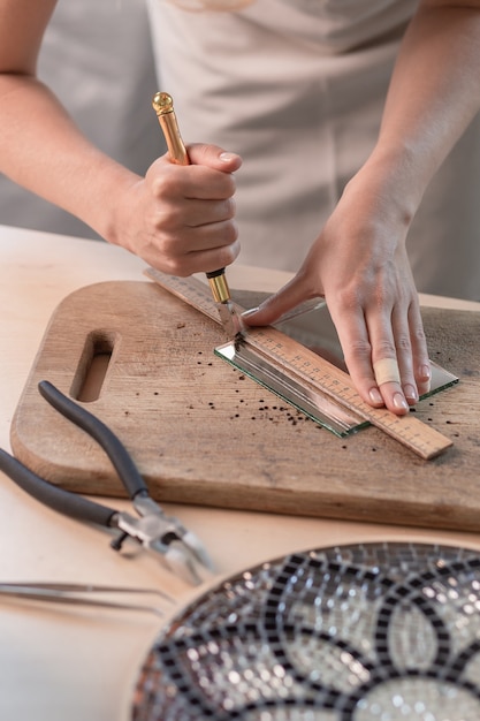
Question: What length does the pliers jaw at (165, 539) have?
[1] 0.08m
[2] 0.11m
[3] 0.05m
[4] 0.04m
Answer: [3] 0.05m

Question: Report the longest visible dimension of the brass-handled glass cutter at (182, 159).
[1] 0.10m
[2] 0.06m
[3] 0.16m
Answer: [3] 0.16m

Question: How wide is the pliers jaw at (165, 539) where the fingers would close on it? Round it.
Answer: 0.02m

